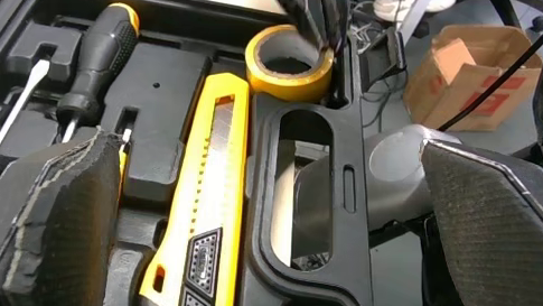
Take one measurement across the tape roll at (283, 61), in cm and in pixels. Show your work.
True size ≈ 4.7 cm
Edge pixels: (245, 51), (331, 74)
Apparent size = √((331 - 245)² + (74 - 51)²) = 89 px
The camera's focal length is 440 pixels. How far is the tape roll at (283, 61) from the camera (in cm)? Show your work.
Distance = focal length × true size / apparent size = 440 × 4.7 / 89 = 23.2 cm
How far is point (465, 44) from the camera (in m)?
1.14
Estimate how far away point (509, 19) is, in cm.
135.9
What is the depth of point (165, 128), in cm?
20.6
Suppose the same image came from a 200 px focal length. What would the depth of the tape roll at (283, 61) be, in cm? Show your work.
Distance = focal length × true size / apparent size = 200 × 4.7 / 89 = 10.6 cm
